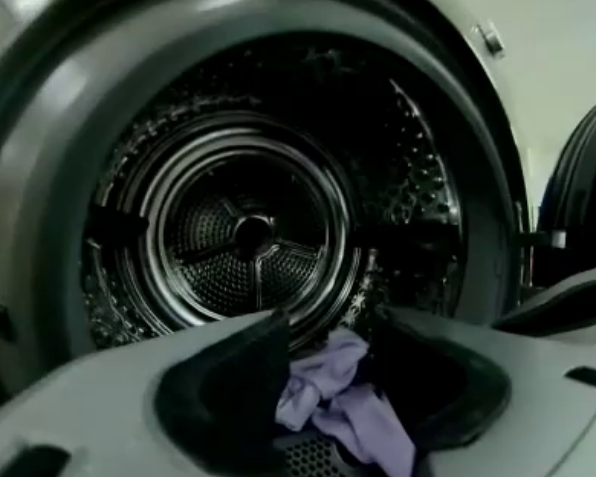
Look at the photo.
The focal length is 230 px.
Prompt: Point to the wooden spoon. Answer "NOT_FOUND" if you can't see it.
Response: NOT_FOUND

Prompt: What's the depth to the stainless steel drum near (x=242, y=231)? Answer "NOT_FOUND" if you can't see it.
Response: around 0.558 meters

